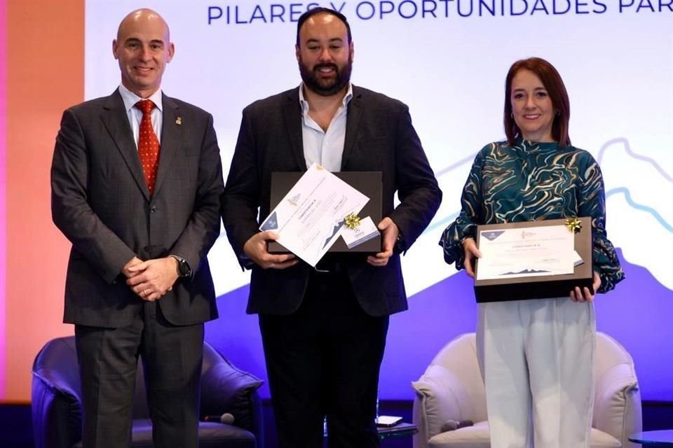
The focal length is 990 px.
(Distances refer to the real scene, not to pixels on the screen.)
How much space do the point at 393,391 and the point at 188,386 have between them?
222 cm

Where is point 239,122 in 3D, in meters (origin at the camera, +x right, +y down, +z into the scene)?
(-0.56, -0.58, 5.68)

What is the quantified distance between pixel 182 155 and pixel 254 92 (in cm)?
203

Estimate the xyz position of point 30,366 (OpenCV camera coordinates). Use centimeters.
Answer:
(-183, 85, 591)

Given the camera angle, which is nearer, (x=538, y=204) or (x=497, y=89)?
(x=538, y=204)

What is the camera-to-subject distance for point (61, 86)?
5.83m

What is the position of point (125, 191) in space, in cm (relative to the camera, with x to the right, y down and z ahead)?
(-77, -12, 361)

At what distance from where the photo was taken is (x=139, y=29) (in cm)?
373

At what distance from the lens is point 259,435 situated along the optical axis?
496 cm

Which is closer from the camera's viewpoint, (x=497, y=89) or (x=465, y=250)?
(x=465, y=250)

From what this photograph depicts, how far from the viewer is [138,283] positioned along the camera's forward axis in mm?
3500

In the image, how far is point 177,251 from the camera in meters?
3.58

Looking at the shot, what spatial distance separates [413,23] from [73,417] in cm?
279

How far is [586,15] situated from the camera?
17.8 feet

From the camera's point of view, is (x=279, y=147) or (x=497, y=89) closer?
(x=279, y=147)

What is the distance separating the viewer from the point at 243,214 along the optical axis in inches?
144

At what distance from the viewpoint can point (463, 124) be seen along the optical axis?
18.1 ft

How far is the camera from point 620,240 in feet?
17.7

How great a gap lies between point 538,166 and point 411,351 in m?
2.29

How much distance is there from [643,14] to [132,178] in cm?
317

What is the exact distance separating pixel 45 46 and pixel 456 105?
8.01 feet
